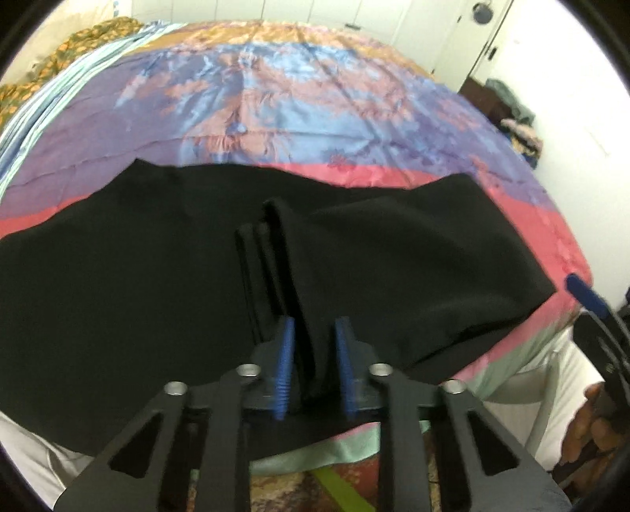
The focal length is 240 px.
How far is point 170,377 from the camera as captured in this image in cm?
11.4

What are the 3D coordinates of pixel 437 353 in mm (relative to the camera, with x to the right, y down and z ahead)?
(85, 63, 141)

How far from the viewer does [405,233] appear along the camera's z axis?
0.170 m

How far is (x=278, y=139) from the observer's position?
0.859 feet

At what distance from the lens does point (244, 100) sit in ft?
0.979

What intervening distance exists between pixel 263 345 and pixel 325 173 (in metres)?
0.198

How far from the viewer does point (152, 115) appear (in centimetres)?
25.0

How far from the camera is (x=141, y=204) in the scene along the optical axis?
16.4cm

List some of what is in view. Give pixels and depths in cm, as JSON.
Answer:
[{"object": "colourful satin cover", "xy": [296, 99], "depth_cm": 32.3}]

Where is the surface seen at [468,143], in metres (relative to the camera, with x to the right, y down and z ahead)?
(0.337, -0.252, 0.398)

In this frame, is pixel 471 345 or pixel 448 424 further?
pixel 471 345

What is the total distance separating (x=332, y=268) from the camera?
15.5 centimetres

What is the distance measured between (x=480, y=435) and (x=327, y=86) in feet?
1.652

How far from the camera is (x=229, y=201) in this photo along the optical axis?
17.4 cm

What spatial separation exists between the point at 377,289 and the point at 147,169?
0.220 metres

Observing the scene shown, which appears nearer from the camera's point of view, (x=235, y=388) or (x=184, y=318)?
(x=235, y=388)

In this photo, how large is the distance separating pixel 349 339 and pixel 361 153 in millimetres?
249
